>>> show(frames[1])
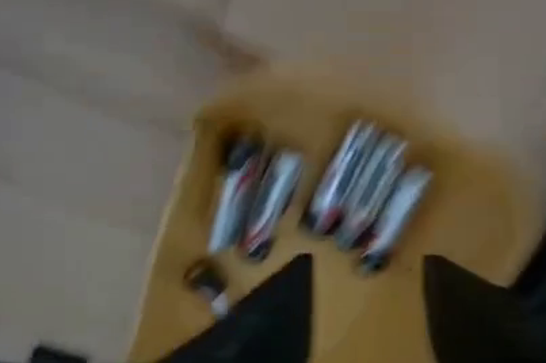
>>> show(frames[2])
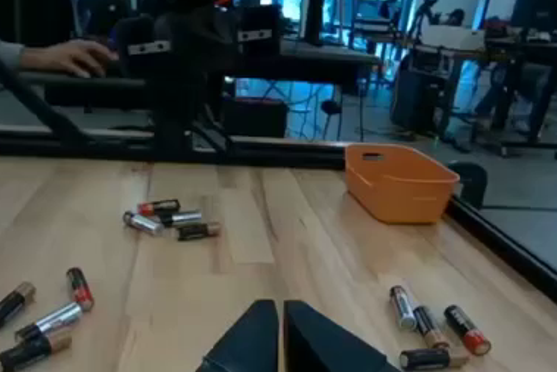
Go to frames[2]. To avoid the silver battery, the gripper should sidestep right.
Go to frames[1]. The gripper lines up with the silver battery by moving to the right.
